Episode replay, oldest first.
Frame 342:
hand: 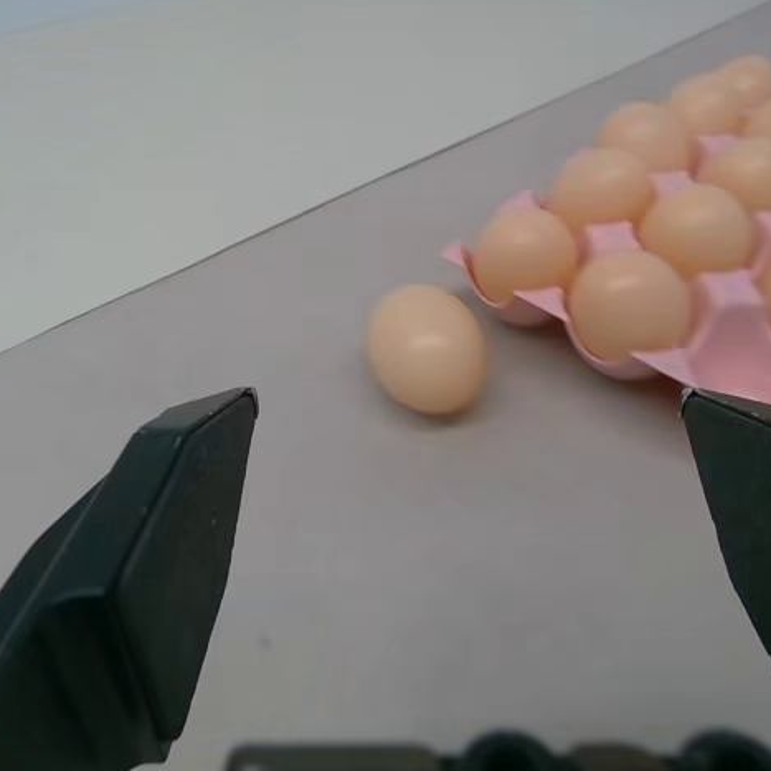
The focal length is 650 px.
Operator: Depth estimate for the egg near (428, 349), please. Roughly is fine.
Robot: 20cm
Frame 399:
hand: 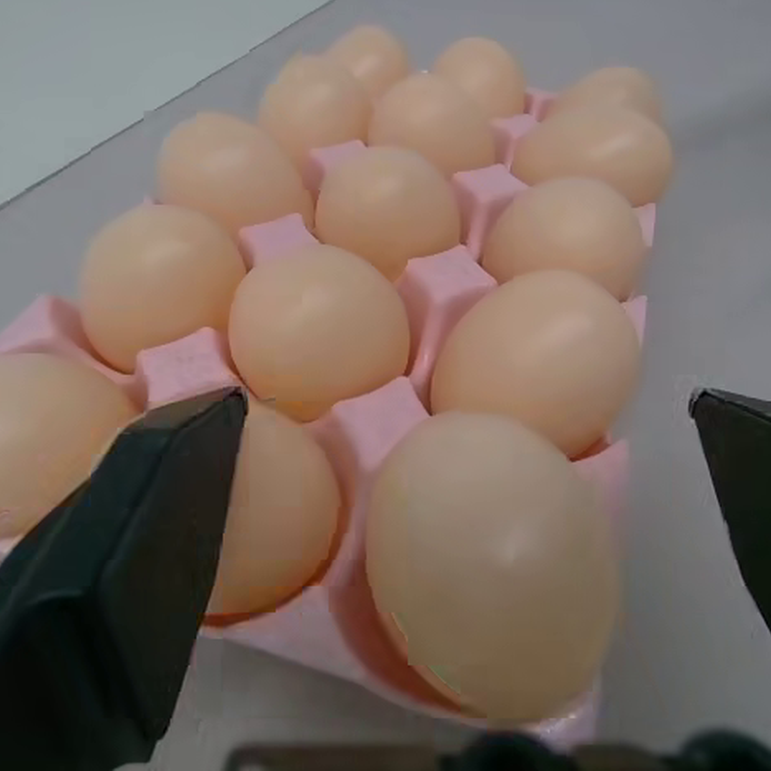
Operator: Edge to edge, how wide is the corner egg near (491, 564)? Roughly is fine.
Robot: 4cm
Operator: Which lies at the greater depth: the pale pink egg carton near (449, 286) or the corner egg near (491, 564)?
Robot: The pale pink egg carton
